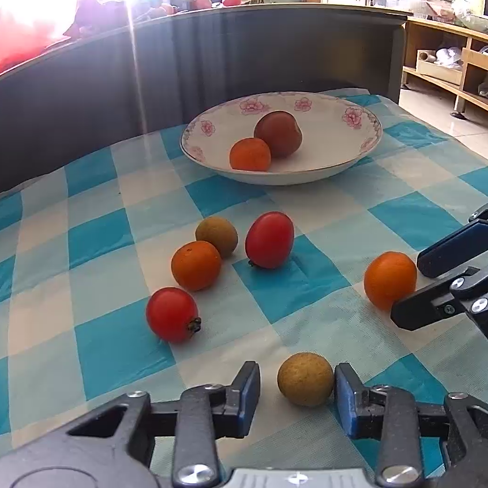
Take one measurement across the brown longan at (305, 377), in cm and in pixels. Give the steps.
Actual size ≈ 2.4 cm
Opposite edges: (305, 351), (305, 407)
Apparent size = 407 - 351 = 56 px
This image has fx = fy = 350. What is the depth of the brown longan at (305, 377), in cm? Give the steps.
Distance from the camera = focal length × actual size / apparent size = 350 × 2.4 / 56 = 15.0 cm
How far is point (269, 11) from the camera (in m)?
0.29
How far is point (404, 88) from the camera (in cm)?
142.4
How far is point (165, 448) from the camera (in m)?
0.14
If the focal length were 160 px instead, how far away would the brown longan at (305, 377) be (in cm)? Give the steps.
Distance from the camera = focal length × actual size / apparent size = 160 × 2.4 / 56 = 6.9 cm
